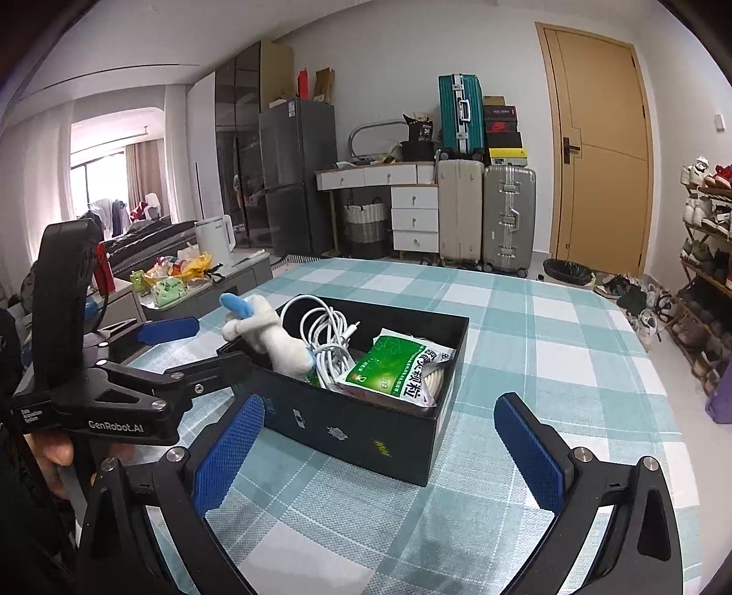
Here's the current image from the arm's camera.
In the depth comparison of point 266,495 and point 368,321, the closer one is point 266,495.
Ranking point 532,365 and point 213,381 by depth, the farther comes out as point 532,365.
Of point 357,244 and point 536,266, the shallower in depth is point 536,266.
